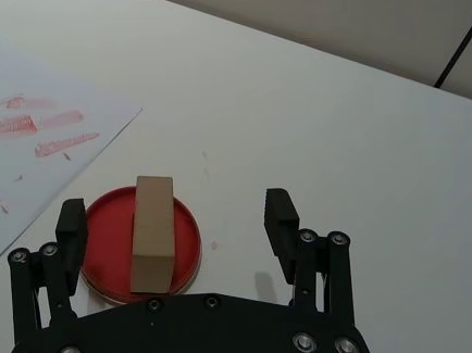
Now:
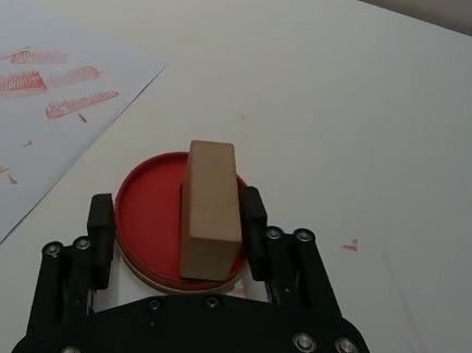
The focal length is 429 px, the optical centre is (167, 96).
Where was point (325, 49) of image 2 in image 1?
[284, 94]
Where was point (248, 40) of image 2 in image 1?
[216, 86]
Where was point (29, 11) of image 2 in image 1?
[24, 61]
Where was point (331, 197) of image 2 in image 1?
hidden
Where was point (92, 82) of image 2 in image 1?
[77, 124]
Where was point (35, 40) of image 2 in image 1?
[28, 88]
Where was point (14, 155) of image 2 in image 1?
[7, 189]
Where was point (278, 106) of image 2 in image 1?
[239, 145]
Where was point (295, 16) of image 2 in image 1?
[259, 64]
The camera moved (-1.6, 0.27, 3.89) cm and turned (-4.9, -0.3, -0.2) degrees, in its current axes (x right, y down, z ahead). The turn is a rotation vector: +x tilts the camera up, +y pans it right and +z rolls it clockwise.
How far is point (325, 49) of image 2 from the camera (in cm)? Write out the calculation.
In image 1: (284, 94)
Lens distortion: small
With the camera's turn undone = (284, 94) rotated by (4.9, 0.3, 0.2) degrees = (287, 58)
Parallax in x = 287 - 325 = -38 px
Pixels from centre = 287 - 167 = 120 px
Depth = (focal length * move right - pixels from centre * move ahead) / parallax = (429 * (-1.6) - 120 * 3.89) / (-38) = (-686.4 - 466.8) / (-38) = -1153.2 / (-38) = 30.3 cm
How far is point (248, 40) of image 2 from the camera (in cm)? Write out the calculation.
In image 1: (216, 86)
Lens distortion: small
With the camera's turn undone = (216, 86) rotated by (4.9, 0.3, 0.2) degrees = (219, 49)
Parallax in x = 219 - 248 = -29 px
Pixels from centre = 219 - 167 = 52 px
Depth = (focal length * move right - pixels from centre * move ahead) / parallax = (429 * (-1.6) - 52 * 3.89) / (-29) = (-686.4 - 202.28) / (-29) = -888.68 / (-29) = 30.6 cm
